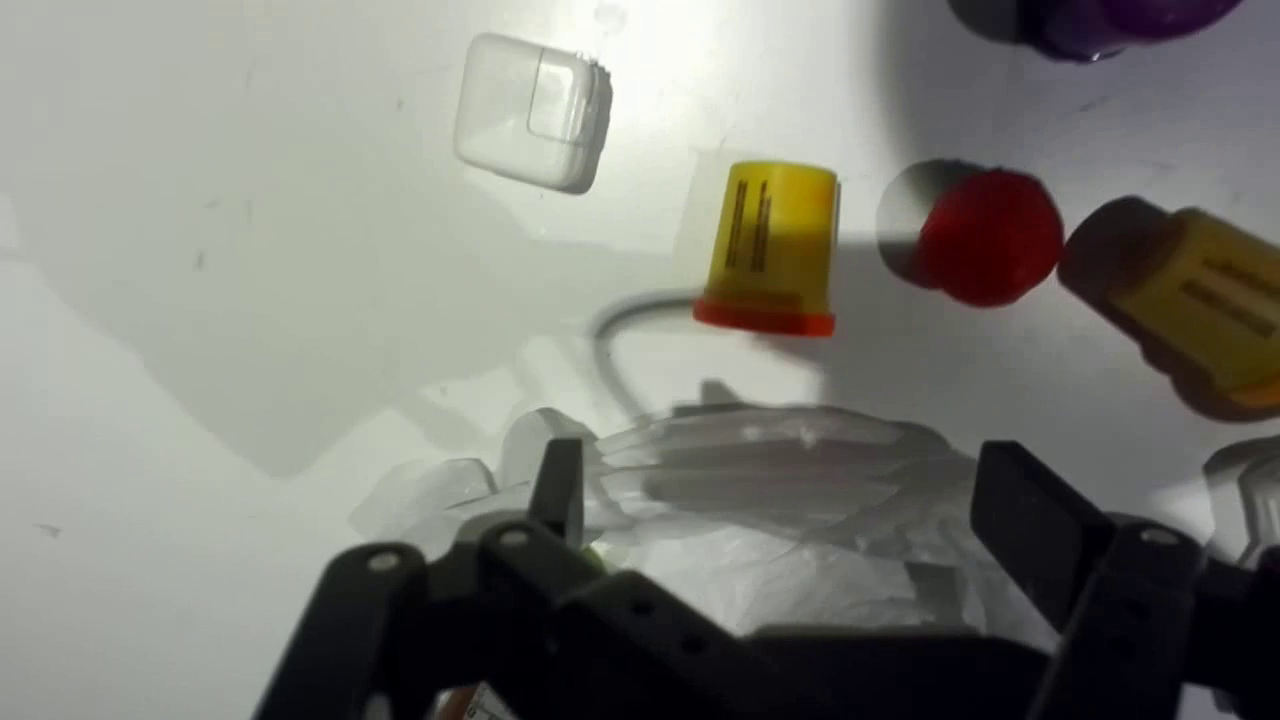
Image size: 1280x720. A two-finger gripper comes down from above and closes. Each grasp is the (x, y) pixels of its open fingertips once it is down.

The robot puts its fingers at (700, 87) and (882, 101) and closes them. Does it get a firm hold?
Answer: No

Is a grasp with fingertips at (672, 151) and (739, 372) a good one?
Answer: No

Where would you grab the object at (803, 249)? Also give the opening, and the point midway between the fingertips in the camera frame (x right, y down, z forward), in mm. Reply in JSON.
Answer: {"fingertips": [[685, 233], [860, 249]], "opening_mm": 63, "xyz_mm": [47, -45, 268]}

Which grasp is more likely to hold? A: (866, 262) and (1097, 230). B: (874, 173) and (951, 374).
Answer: A

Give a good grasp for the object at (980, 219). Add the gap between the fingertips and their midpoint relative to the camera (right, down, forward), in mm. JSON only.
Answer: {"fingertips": [[935, 322], [1021, 140]], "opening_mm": 68, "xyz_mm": [120, -47, 264]}

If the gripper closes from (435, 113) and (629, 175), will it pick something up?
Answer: Yes

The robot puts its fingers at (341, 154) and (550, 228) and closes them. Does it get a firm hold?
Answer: No

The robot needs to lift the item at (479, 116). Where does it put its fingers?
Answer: [[451, 95], [624, 137]]

